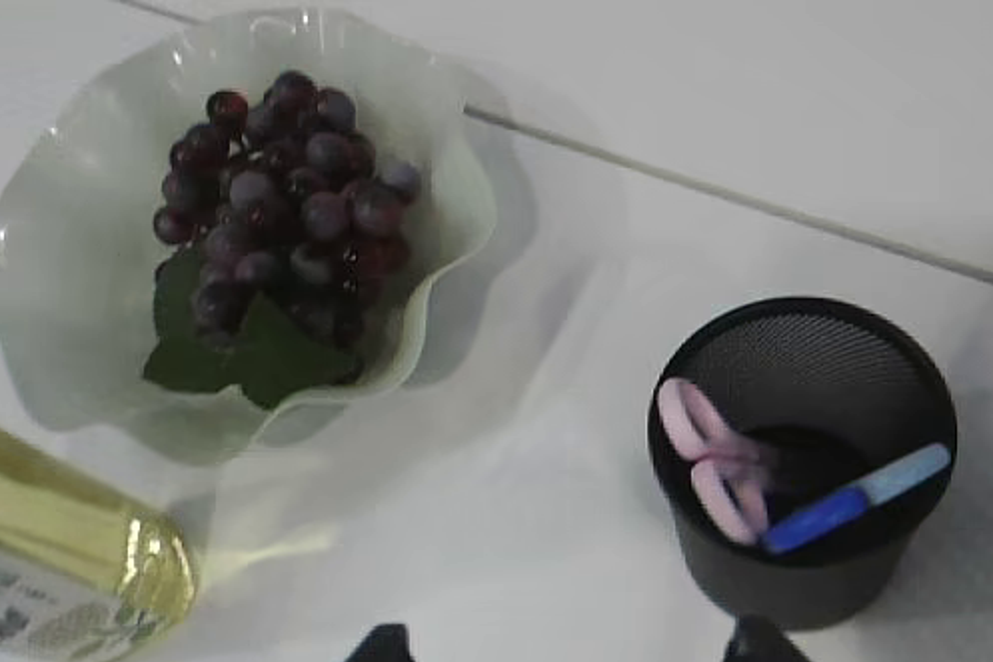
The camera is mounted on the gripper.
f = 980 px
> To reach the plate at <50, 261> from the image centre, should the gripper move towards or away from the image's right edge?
away from
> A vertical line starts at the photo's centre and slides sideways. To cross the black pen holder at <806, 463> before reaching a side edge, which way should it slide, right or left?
right
